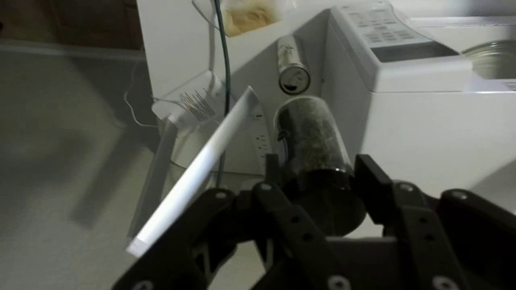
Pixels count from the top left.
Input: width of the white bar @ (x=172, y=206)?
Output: 1.2 inches
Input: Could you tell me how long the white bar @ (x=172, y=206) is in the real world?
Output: 12.5 inches
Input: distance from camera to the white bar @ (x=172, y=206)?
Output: 16.5 inches
